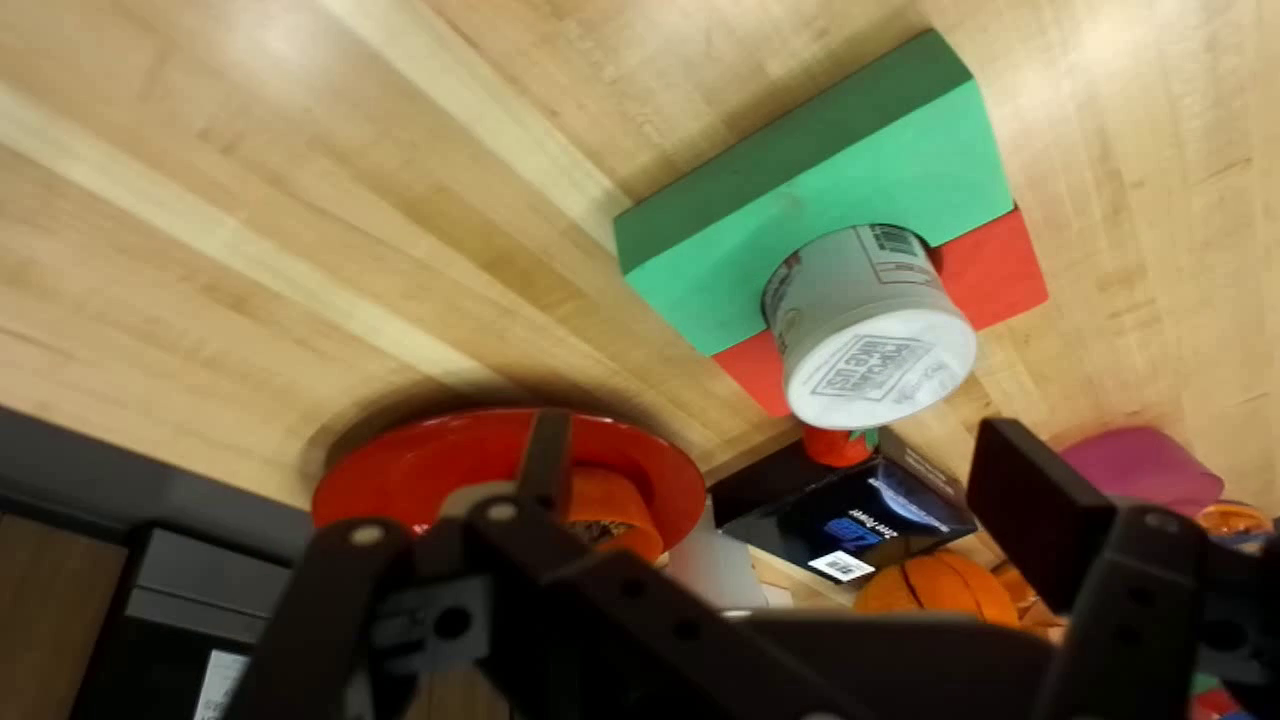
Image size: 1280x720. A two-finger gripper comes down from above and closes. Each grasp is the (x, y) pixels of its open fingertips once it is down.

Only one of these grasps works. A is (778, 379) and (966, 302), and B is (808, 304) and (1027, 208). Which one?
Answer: A

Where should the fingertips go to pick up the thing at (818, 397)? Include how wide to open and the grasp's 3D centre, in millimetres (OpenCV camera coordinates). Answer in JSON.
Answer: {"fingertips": [[763, 358], [962, 282]], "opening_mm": 90, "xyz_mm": [97, -17, 325]}

